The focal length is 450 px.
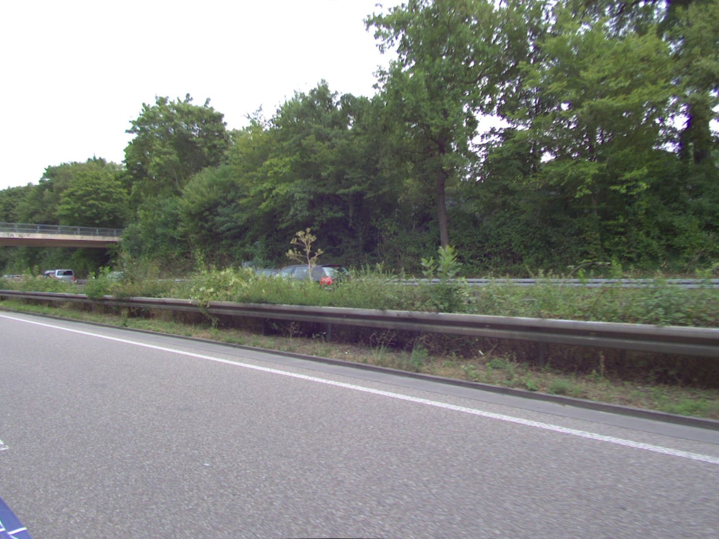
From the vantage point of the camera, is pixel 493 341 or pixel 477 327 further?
pixel 493 341

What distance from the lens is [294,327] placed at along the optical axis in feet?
33.6

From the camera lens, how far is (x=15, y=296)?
21541 mm

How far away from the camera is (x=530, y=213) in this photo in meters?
22.1

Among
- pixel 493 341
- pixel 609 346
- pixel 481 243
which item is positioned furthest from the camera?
pixel 481 243

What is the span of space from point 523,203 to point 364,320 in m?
18.1

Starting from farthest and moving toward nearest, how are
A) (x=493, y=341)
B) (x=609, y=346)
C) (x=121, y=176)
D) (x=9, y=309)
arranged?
(x=121, y=176)
(x=9, y=309)
(x=493, y=341)
(x=609, y=346)

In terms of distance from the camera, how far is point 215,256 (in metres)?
40.5

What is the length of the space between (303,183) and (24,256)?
72.4 meters

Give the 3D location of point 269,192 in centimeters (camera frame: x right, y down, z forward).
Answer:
(-616, -512, 3023)

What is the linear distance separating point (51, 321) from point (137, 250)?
133ft

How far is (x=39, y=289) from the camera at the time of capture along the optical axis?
20.3 metres

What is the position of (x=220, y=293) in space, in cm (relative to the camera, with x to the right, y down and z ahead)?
(-335, 57, 1068)

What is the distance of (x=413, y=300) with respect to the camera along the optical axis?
25.4 ft

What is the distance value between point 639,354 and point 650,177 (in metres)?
17.0

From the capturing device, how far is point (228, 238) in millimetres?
39649

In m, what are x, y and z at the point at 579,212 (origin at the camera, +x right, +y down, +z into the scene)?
(11.08, -2.81, 23.26)

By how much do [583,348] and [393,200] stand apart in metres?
23.6

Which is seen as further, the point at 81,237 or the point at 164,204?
the point at 81,237

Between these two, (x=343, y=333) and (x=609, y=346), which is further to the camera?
(x=343, y=333)

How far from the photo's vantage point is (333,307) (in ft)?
26.6

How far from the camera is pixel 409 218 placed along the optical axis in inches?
1210

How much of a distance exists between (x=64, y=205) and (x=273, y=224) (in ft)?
133
